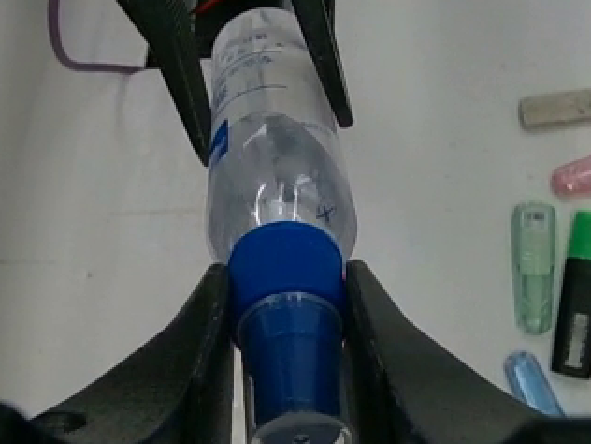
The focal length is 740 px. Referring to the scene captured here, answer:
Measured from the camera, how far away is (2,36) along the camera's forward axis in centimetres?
63.6

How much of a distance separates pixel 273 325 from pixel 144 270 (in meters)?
0.43

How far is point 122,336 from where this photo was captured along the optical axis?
0.54 metres

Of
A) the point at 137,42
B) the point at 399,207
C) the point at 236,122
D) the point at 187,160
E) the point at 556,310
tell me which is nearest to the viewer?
the point at 236,122

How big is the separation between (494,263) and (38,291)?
1.099 ft

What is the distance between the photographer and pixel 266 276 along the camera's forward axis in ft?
0.43

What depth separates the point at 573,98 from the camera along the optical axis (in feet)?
1.64

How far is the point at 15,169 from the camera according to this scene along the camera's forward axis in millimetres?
596

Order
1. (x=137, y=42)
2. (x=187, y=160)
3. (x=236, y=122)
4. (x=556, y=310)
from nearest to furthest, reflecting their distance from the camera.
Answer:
1. (x=236, y=122)
2. (x=556, y=310)
3. (x=187, y=160)
4. (x=137, y=42)

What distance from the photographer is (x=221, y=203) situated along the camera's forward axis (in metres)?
0.15

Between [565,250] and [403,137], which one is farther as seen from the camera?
[403,137]

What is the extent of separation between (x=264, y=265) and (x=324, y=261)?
1.1cm

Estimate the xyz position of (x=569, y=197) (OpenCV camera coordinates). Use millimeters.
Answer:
(184, -17, 491)

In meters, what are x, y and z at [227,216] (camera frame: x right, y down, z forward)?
(-0.013, -0.001, 0.145)

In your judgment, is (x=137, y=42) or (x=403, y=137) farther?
(x=137, y=42)

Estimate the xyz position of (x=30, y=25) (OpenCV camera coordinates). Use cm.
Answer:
(-23.1, -17.1, 63.1)

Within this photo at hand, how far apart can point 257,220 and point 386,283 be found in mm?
376

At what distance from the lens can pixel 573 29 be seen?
52.0cm

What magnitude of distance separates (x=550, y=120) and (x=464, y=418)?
18.11 inches

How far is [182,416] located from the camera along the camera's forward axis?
7.9 centimetres

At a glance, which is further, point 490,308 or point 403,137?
point 403,137

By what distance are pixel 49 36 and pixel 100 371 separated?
0.928 feet

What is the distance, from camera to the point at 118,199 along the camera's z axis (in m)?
0.56
